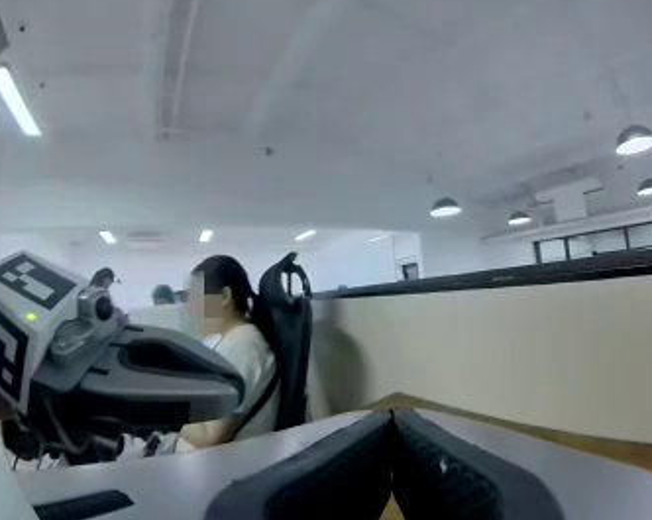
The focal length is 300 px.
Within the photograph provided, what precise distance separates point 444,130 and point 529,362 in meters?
4.336

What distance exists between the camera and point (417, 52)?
8.941ft

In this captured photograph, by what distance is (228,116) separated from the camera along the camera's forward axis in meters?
3.849

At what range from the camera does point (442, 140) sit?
13.661 feet

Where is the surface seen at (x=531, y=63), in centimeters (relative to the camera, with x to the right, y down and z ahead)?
(218.4, -227.0, 246.2)

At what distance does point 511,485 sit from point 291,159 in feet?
15.278

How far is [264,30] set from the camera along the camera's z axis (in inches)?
102.45

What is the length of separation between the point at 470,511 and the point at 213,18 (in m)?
3.539

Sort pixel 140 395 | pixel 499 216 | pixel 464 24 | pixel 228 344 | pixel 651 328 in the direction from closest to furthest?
pixel 140 395
pixel 651 328
pixel 228 344
pixel 464 24
pixel 499 216

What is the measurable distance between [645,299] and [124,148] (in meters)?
4.980

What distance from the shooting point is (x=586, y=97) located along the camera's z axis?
2.601m

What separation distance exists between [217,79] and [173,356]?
12.755 feet

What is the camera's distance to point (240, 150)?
413.8 cm

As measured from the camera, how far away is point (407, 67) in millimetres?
2961

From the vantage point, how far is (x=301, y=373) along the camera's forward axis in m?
0.765

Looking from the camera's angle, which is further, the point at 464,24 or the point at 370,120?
the point at 370,120

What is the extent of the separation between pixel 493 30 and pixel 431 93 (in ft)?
3.695

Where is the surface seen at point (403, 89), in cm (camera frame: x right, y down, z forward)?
(88.5, -213.3, 329.8)

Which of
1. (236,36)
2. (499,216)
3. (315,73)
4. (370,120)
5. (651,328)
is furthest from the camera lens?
(499,216)

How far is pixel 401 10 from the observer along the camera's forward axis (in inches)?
89.48

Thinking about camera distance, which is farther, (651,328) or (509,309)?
(509,309)

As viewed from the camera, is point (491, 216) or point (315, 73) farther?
point (491, 216)

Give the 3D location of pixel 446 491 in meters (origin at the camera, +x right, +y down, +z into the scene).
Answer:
(0.034, 0.072, 0.072)
